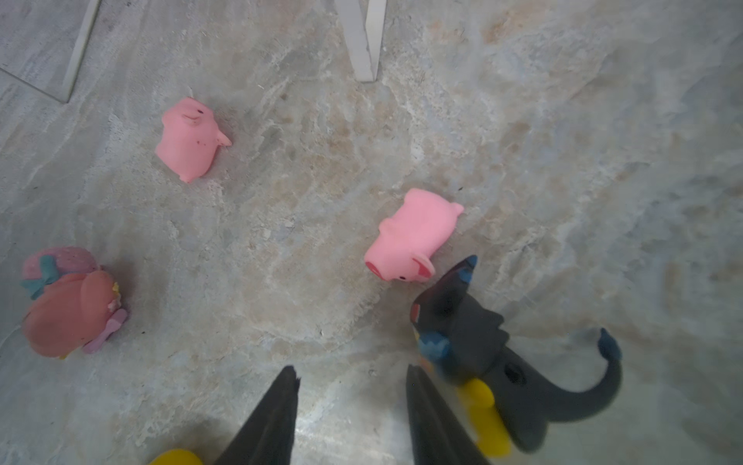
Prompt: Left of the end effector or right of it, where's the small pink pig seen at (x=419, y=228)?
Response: Right.

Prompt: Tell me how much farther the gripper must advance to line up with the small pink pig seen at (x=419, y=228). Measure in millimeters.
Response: About 42mm.

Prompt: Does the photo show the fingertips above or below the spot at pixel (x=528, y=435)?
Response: Above.

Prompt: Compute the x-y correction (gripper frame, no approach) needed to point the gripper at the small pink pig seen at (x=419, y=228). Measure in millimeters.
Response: Right by 27mm / up by 38mm.

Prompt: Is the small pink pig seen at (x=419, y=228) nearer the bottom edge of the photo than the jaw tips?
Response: No.

